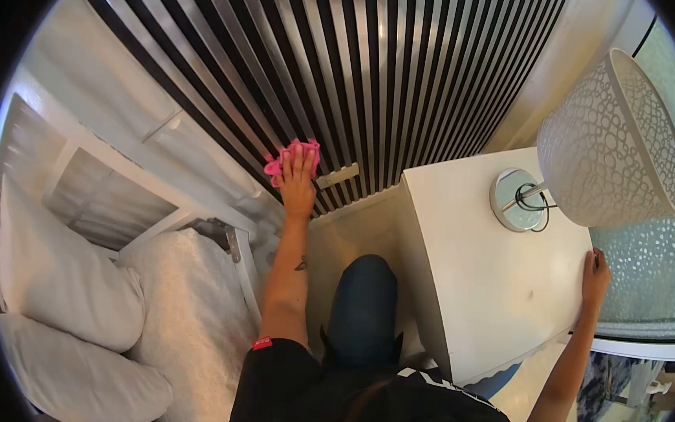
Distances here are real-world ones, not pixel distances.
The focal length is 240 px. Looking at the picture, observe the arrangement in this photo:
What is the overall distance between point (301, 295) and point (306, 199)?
19.9cm

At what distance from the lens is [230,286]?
1.264 ft

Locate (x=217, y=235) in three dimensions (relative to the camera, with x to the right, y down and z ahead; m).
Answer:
(-0.349, 0.068, 0.640)

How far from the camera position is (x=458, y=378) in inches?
11.35

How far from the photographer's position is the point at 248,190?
53.3cm

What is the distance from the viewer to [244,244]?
0.500 metres

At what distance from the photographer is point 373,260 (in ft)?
2.116

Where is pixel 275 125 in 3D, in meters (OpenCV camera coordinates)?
(-0.107, -0.148, 0.389)

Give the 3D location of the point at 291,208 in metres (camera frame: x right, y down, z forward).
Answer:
(-0.096, -0.005, 0.501)

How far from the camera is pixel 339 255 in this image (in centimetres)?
88.0

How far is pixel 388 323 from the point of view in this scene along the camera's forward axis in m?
0.549

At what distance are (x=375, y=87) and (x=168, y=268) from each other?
0.772m

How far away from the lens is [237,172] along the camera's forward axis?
18.13 inches

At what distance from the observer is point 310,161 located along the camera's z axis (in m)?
0.484

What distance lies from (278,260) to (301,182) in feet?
0.541

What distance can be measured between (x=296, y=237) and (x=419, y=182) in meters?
0.256
